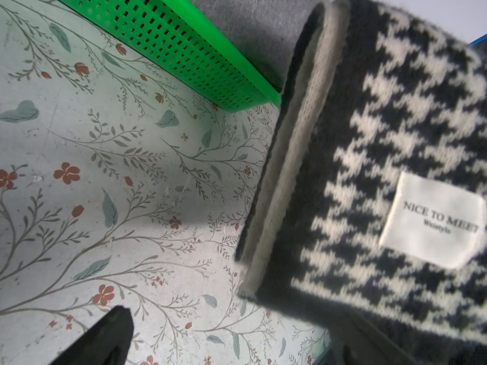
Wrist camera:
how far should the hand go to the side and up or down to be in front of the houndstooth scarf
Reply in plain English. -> Shift 9.0 centimeters to the right and 7.7 centimeters up.
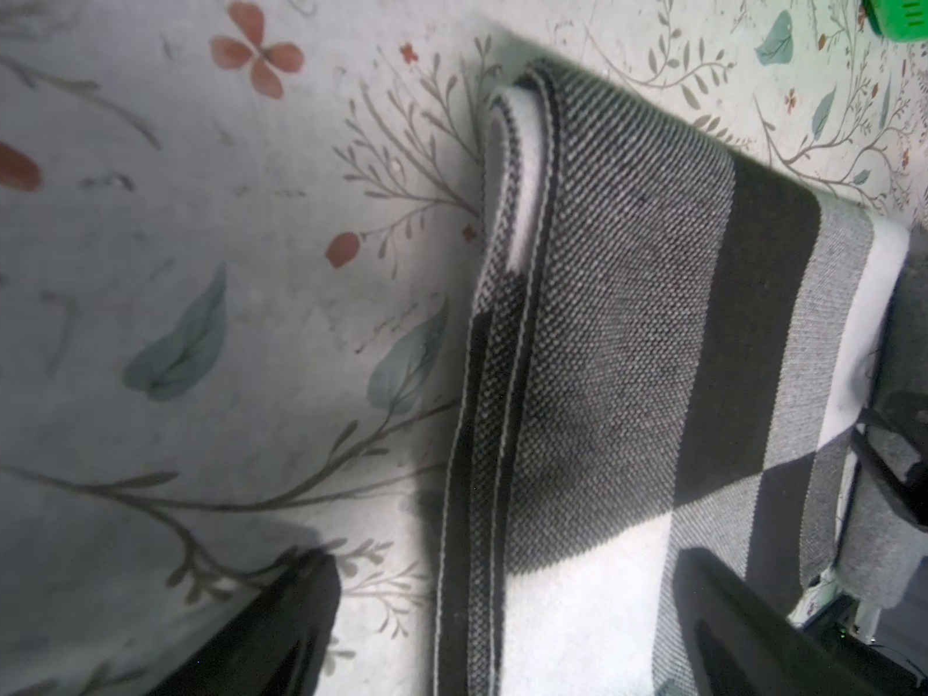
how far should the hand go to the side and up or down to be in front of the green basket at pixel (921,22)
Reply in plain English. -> Shift 21.5 centimeters to the right and 13.6 centimeters up.
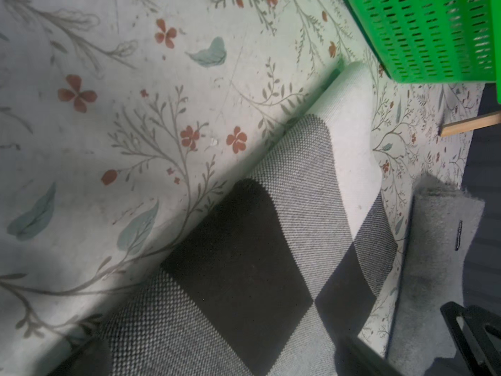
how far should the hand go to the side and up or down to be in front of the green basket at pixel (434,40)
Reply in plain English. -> Shift 17.7 centimeters to the right and 11.7 centimeters up.
